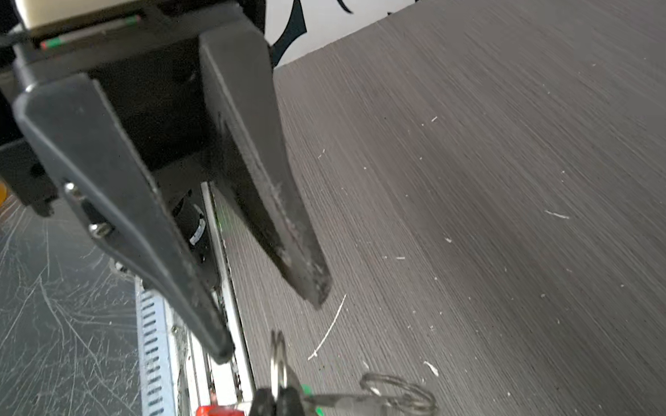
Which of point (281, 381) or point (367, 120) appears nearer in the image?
point (281, 381)

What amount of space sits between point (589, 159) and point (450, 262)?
20.4 centimetres

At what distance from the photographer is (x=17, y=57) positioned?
97 millimetres

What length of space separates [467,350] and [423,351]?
41mm

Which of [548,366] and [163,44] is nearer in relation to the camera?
[163,44]

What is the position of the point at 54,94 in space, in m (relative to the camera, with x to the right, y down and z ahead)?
(-0.075, -0.029, 0.092)

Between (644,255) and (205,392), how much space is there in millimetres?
467

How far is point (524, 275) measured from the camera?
437 mm

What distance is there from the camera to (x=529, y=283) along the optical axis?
1.421 feet

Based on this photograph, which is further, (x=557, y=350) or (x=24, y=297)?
(x=24, y=297)

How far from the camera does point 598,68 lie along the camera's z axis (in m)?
0.56

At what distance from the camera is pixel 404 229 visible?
0.48 metres

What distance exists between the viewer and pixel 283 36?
71.9 cm

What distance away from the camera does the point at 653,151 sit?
490 mm

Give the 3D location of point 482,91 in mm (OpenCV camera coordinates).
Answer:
(206, -155, 573)

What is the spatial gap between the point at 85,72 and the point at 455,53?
610 mm

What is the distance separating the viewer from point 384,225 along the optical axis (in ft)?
1.60

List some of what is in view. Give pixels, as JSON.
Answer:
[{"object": "small ring", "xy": [276, 356]}]
